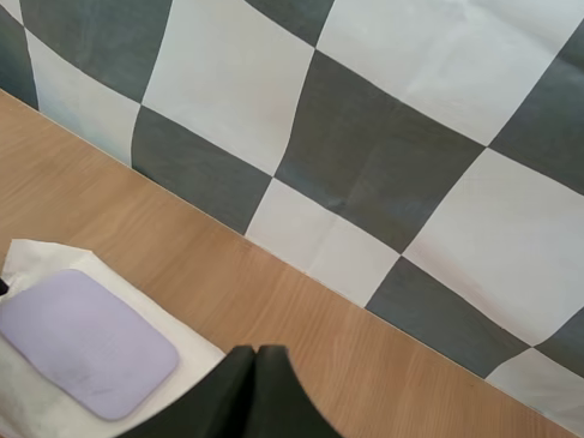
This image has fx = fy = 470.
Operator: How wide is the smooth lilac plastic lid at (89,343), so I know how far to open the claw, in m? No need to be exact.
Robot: 0.07
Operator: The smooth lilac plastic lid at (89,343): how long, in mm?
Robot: 109
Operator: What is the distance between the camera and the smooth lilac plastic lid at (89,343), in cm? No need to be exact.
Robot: 30
